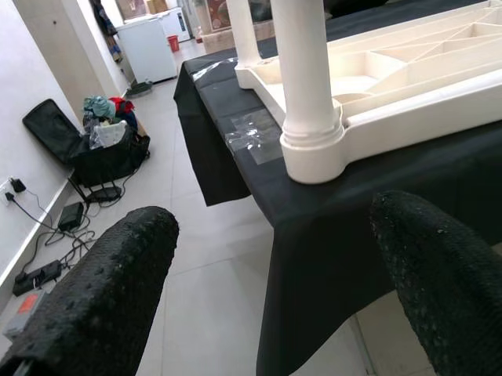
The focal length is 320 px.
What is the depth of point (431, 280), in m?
0.070
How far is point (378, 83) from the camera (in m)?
0.352
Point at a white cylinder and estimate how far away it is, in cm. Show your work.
Location: (239, 12)
Edge pixels: (233, 34), (253, 30)
Size in the image = sqrt((253 - 233)^2 + (34 - 30)^2) = 20 px
Actual size: about 3.4 cm
Depth = focal length * actual size / size in the image = 320 * 3.4 / 20 = 54.4 cm
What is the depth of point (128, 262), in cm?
7.1
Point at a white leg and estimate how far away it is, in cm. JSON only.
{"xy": [311, 140], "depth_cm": 26.3}
